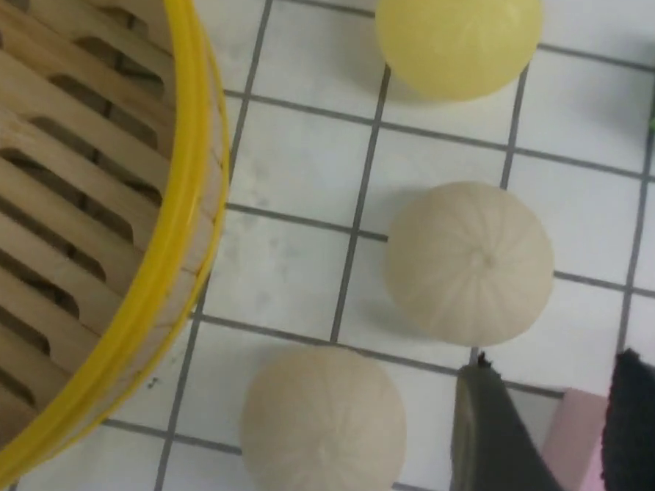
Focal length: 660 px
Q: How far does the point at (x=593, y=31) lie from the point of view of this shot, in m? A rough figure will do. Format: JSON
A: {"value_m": 0.25}
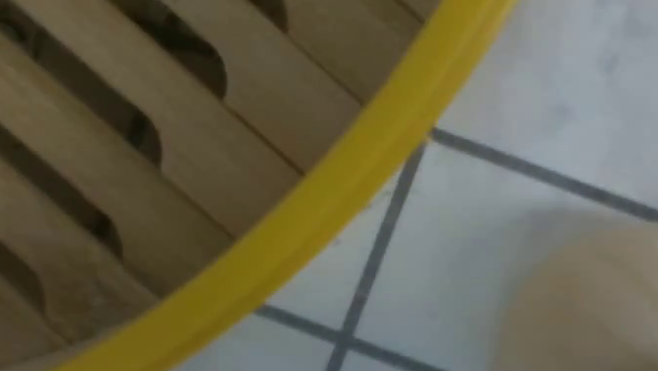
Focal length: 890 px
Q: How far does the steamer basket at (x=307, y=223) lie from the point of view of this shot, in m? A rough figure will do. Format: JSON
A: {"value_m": 0.10}
